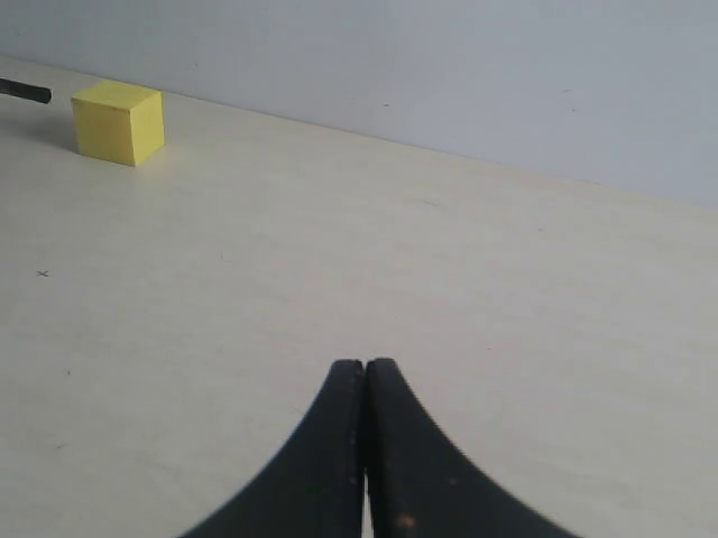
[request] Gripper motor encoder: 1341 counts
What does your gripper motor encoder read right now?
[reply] My gripper motor encoder reads 1341 counts.
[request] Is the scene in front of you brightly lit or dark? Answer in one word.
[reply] Bright
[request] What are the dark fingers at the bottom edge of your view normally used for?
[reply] They are normally used for gripping and holding objects.
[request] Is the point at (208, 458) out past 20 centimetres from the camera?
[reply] Yes
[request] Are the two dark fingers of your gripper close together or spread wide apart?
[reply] The two fingers are close together, with only a thin gap between them.
